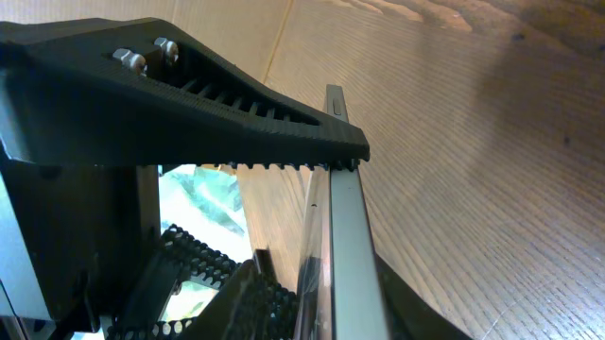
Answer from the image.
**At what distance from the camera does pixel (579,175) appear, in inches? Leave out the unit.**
6.0

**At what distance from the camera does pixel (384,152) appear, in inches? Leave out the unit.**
11.6

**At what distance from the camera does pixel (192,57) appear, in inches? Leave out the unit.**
3.6

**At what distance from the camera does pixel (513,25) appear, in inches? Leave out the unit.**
7.8

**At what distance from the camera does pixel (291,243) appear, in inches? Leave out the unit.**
17.4

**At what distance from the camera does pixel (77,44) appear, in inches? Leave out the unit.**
2.6

